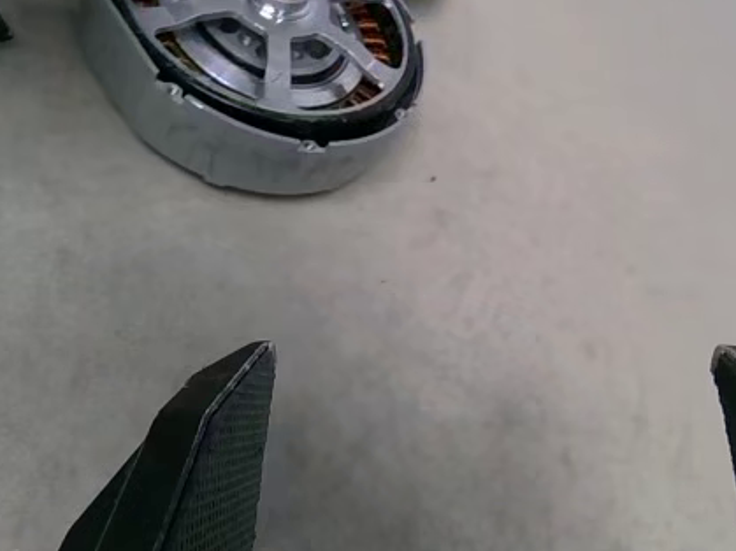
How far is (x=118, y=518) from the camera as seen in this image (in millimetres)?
70

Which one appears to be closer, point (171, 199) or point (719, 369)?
point (719, 369)

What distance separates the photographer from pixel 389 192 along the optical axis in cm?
21.6

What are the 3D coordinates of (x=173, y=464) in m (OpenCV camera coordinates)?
(-0.021, 0.020, 0.075)

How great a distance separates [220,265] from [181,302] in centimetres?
1.5

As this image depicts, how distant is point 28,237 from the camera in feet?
0.522

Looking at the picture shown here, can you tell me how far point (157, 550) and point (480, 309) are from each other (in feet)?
0.507

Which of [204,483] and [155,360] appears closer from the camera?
[204,483]

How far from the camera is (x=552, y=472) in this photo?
0.632 ft

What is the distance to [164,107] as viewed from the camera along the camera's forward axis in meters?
0.173

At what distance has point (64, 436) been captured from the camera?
5.61 inches

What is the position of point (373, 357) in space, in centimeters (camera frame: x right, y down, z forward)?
(0.2, 2.2, 18.4)

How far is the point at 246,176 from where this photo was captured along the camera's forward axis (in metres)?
0.185

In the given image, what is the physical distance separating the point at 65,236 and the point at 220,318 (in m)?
0.040

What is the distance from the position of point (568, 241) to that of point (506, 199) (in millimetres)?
28

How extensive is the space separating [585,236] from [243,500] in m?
0.193

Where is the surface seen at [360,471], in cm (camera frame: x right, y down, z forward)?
(-0.1, 4.7, 16.6)

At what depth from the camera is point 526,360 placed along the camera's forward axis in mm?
209

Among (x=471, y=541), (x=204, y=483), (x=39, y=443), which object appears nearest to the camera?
(x=204, y=483)

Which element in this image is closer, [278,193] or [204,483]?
[204,483]

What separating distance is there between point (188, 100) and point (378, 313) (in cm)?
7.4

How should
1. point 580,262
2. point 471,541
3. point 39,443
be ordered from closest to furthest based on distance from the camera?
1. point 39,443
2. point 471,541
3. point 580,262

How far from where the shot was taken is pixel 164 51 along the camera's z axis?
0.559 feet
